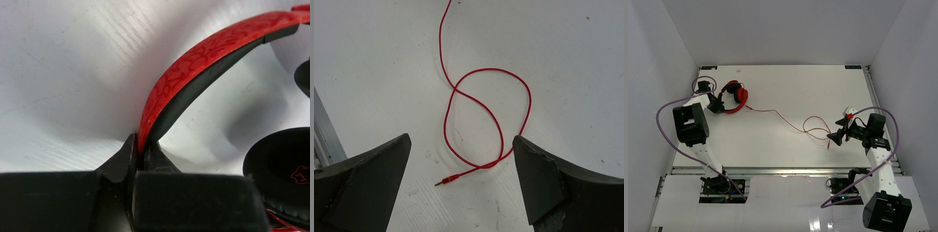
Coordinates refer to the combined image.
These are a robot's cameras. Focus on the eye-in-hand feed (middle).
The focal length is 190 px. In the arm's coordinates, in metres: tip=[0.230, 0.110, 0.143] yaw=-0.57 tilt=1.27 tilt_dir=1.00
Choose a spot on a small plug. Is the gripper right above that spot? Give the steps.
Small plug: pixel (446, 181)
Going straight down, the gripper lands at: (465, 162)
Offset right in the image: about -0.026 m
Offset up in the image: about -0.024 m
Image right, in the arm's axes = (cos(yaw), sin(yaw)) = (cos(-0.57), sin(-0.57)) = (0.842, -0.540)
Image up, in the arm's axes = (-sin(yaw), cos(yaw)) = (0.540, 0.842)
Move = offset right * image right + offset up * image up = -0.026 * (0.842, -0.540) + (-0.024) * (0.540, 0.842) = (-0.035, -0.006) m
Goal = tip + move = (0.230, 0.110) + (-0.035, -0.006) = (0.195, 0.104) m
Distance to move = sqrt((-0.035)^2 + (-0.006)^2) = 0.036 m
Lined up (within 0.02 m)? 0.036 >= 0.02, so no
